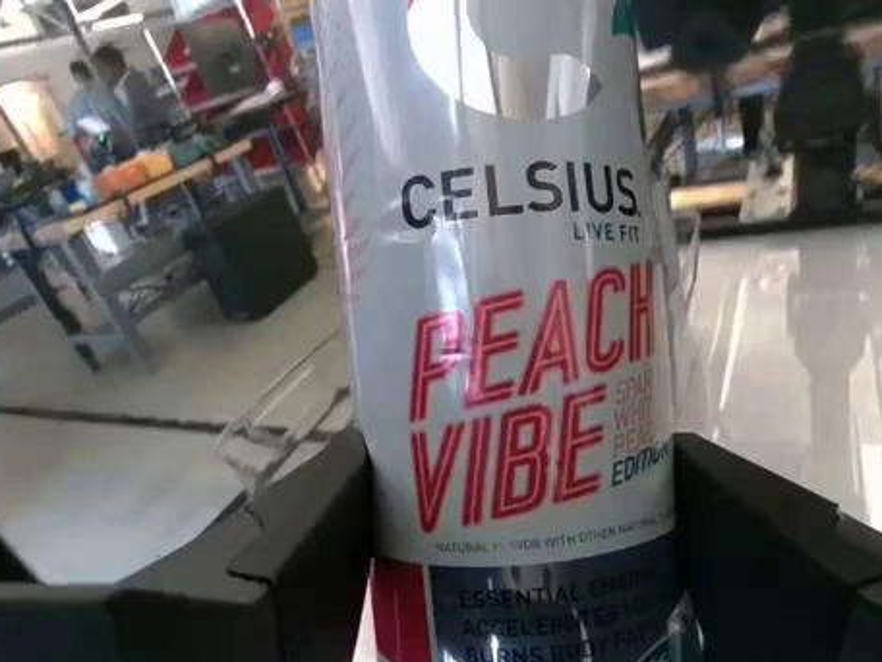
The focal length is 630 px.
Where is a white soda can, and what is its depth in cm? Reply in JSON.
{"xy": [494, 206], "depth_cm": 8.3}
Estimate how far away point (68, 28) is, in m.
3.755
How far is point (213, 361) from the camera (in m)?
3.348
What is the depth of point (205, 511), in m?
2.176
